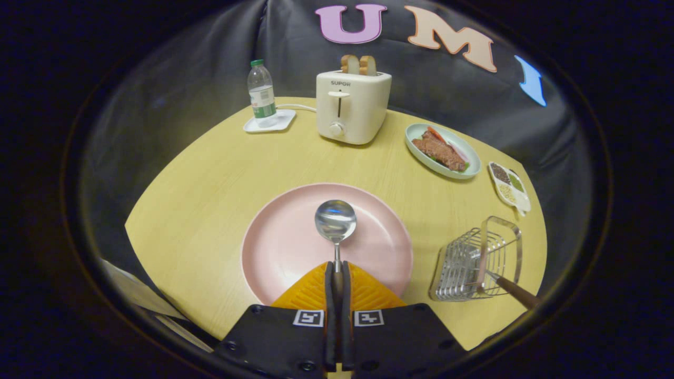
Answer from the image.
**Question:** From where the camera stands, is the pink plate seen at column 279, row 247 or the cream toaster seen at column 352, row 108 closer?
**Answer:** the pink plate

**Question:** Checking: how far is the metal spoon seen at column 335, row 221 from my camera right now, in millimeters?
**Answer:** 181 mm

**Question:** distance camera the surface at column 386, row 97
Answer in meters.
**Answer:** 0.343 m

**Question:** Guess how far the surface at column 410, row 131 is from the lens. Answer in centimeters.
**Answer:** 37.9 cm

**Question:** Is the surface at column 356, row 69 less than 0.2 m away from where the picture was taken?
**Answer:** no

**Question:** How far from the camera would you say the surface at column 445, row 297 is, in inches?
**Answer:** 5.3 in

